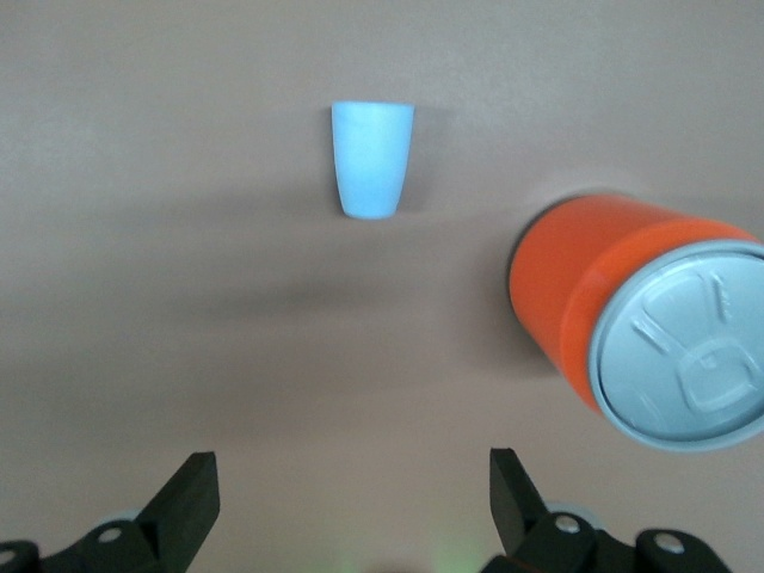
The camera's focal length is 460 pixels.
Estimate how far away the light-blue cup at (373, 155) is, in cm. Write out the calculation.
True span ~ 10.8 cm
Edges: (373, 102), (373, 219)
Apparent span = 219 - 102 = 117 px
Depth = focal length * true span / apparent span = 460 * 10.8 / 117 = 42.5 cm
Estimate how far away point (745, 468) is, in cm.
59.6
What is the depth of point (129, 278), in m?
0.529
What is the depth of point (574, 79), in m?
0.457
